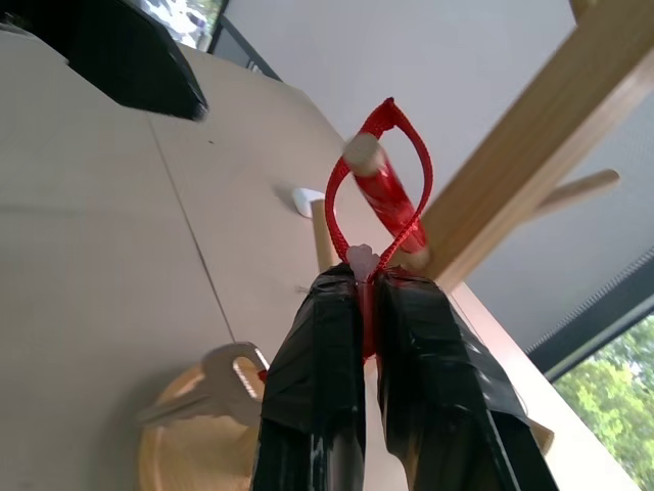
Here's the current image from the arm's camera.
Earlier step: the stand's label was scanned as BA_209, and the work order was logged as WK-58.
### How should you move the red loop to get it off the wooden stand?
Slide it gently off the peg's free end.

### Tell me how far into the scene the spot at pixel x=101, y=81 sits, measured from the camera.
13.6cm

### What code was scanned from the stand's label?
The stand's label was scanned as BA_209.

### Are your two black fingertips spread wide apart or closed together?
They are closed together, with only a narrow gap between them.

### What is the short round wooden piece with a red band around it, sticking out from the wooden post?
It is a peg on a wooden stand.

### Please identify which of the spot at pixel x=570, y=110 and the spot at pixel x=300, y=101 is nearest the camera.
the spot at pixel x=570, y=110

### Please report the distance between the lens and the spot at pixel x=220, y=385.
18.9cm

